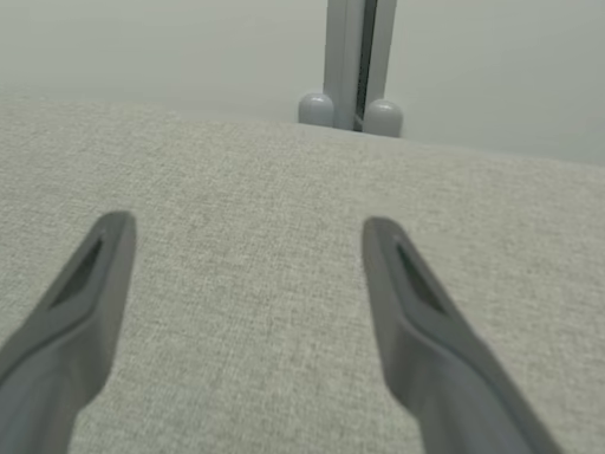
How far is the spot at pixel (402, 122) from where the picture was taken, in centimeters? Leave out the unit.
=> 61.9
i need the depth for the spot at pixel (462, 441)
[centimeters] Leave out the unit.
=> 7.2
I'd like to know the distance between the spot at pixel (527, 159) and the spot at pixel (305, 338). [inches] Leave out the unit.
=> 7.2
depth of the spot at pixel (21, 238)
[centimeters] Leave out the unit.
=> 23.2
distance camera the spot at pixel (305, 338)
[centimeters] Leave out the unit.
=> 19.7
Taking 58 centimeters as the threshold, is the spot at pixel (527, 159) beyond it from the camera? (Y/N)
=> N.
